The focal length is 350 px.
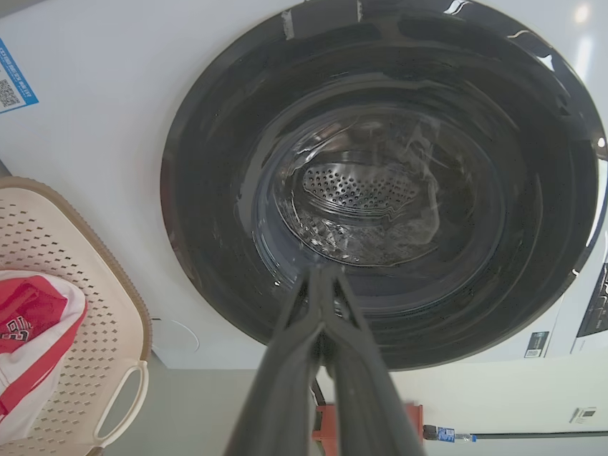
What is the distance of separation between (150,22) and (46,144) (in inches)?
8.79

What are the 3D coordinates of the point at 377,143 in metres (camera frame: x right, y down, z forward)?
(0.081, -0.094, 0.381)

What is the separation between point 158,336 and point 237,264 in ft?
0.984

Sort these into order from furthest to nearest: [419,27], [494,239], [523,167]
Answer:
[494,239]
[523,167]
[419,27]

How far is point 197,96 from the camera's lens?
335 mm

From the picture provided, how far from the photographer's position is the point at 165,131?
39.4cm

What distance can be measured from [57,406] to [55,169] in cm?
30.4

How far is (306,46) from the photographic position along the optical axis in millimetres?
286

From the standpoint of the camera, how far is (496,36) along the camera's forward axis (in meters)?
0.261

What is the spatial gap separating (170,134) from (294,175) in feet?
0.464

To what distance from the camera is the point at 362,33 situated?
0.275m

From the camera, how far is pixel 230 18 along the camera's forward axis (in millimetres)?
312

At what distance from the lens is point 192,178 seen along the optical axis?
1.292ft

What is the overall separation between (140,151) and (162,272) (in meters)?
0.199

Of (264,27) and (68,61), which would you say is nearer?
(264,27)

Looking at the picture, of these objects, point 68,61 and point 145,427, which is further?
point 145,427

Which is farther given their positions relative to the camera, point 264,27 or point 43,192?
point 43,192

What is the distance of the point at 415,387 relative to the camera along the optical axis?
55.03 inches

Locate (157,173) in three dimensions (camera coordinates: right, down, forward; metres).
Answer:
(-0.176, -0.066, 0.431)

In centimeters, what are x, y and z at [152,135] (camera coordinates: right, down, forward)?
(-17.0, -10.5, 40.1)

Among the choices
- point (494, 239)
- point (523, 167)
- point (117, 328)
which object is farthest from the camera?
point (117, 328)

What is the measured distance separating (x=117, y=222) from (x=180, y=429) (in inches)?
20.21

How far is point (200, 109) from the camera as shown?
0.342 meters
